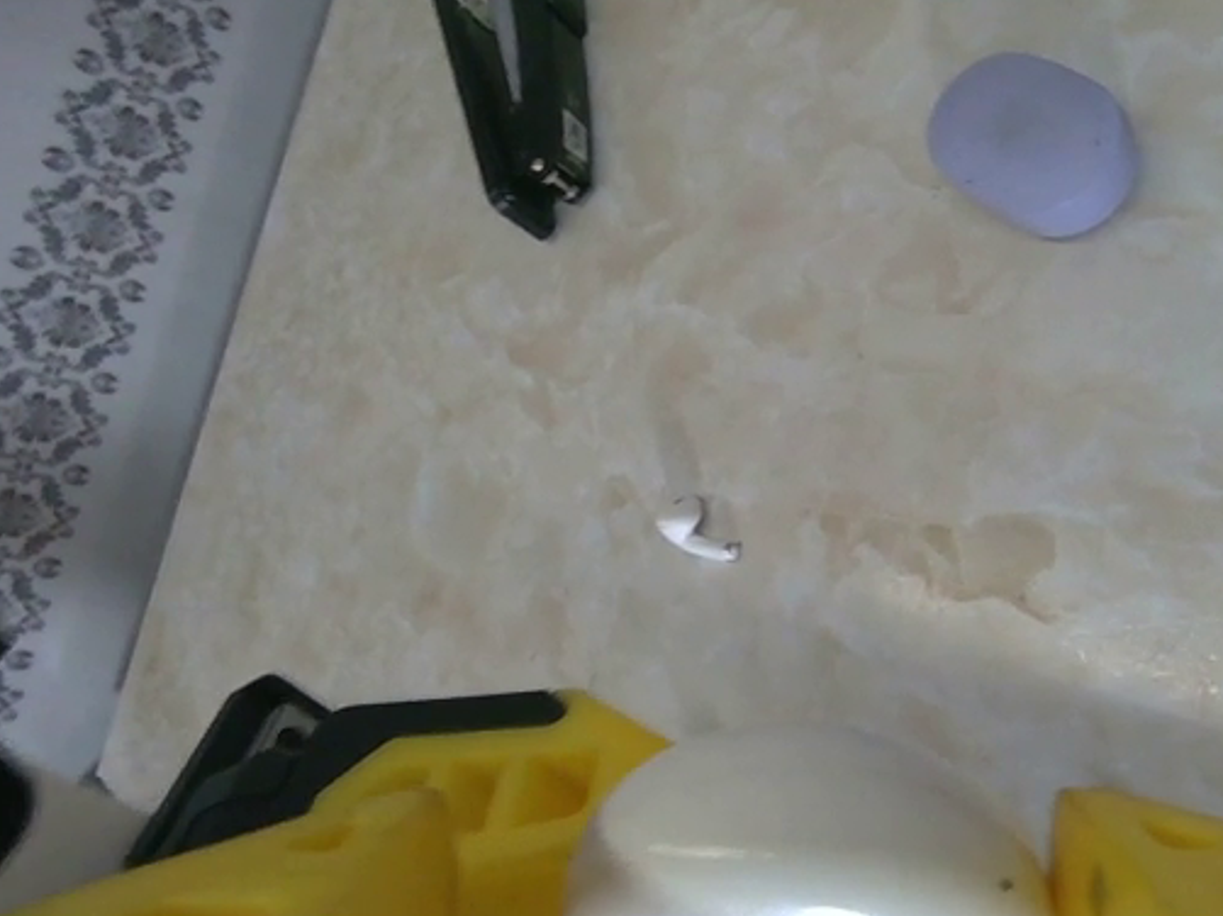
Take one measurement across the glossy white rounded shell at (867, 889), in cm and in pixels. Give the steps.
Real size ≈ 4.5 cm
Endpoints: (568, 889), (1043, 889)
Size in pixels = 1043 − 568 = 475 px
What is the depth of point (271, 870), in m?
0.07
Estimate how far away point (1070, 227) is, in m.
0.26
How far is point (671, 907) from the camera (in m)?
0.08
